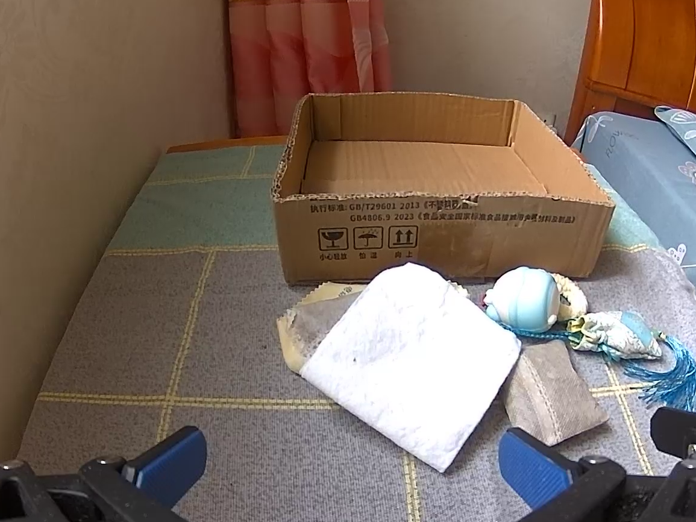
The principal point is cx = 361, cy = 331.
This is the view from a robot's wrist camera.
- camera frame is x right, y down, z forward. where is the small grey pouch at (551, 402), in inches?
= 4.7, 1.9, 9.8
